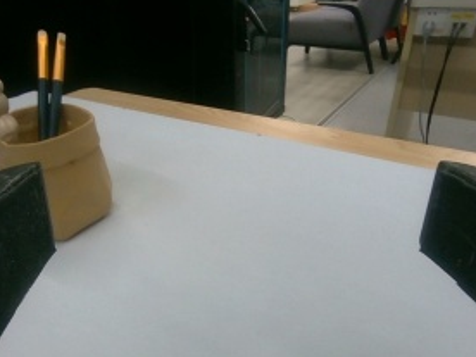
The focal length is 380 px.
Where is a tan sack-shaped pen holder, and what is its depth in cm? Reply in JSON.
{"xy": [69, 156], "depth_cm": 24.0}
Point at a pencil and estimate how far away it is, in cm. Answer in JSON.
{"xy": [59, 61], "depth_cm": 28.2}
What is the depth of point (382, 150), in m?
0.407
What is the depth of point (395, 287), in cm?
21.3
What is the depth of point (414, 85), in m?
1.362
